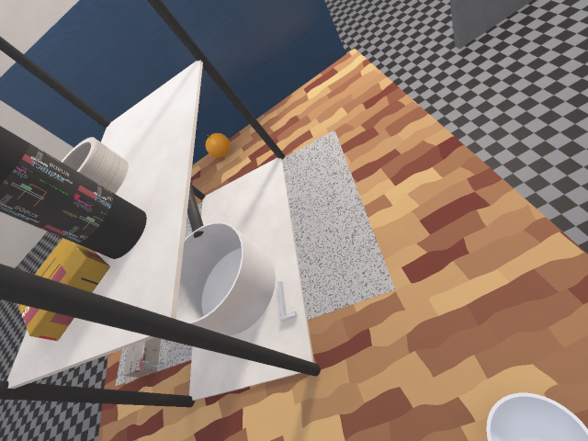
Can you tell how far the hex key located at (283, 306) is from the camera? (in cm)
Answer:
roughly 48.0cm
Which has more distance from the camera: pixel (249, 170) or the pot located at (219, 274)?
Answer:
pixel (249, 170)
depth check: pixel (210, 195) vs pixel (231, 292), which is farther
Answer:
pixel (210, 195)
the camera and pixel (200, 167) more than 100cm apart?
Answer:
nope
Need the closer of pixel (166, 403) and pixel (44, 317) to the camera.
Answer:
pixel (44, 317)
